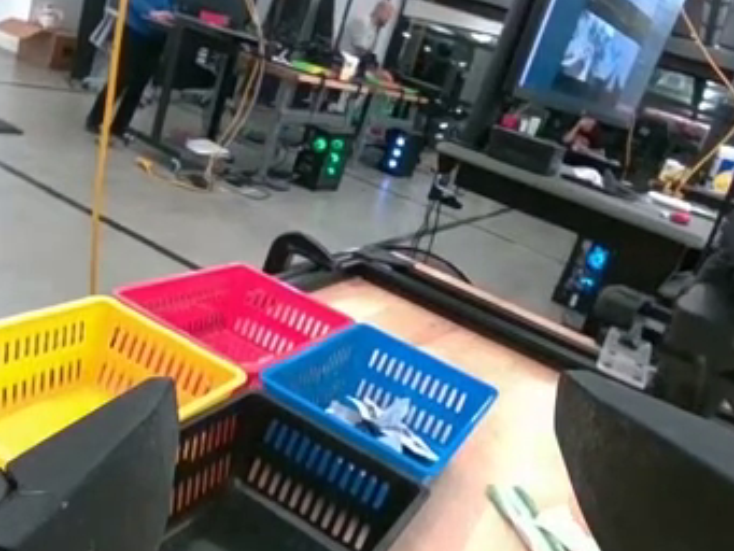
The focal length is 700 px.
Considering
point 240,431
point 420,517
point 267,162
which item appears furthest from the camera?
point 267,162

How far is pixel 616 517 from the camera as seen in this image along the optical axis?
9.2 cm

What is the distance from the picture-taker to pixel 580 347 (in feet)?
2.605

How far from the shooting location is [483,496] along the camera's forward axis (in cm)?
46.8

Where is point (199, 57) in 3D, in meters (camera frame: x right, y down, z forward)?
(-0.922, -1.192, 3.732)

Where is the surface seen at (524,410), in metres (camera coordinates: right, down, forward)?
(0.135, 0.117, 0.623)

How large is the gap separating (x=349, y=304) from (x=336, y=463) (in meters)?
0.357

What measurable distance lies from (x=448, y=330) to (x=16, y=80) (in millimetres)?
4646

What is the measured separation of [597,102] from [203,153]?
2.809m

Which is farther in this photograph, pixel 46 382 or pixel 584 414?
pixel 46 382

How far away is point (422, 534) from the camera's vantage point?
0.404 m

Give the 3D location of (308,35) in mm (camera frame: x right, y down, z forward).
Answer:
(-339, -1362, 3945)

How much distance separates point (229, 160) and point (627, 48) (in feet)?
9.846

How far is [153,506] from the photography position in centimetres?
9.1

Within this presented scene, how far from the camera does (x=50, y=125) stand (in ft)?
12.404

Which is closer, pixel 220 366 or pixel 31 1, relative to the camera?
pixel 220 366

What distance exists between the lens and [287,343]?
53.3cm

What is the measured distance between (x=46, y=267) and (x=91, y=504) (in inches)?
94.49

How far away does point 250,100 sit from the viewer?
385.3 cm

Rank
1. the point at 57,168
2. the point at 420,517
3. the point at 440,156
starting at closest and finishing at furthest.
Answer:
1. the point at 420,517
2. the point at 440,156
3. the point at 57,168

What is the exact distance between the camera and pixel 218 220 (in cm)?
329.0

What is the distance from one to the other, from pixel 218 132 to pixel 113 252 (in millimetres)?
1747

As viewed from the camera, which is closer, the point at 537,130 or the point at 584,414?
the point at 584,414
